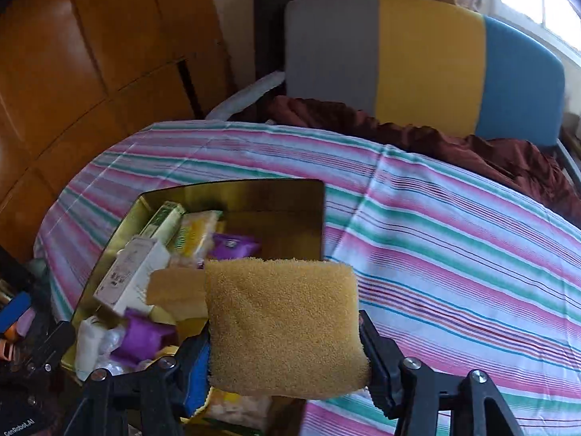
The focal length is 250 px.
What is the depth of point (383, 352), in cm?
8.1
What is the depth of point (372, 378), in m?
0.08
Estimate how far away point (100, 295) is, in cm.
20.8
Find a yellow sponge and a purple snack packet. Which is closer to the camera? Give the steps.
Yellow sponge: pixel (284, 320), depth ~ 8.7 cm
Purple snack packet: pixel (228, 246), depth ~ 25.6 cm
Compare the depths: 8.7 < 25.6
Closer: yellow sponge
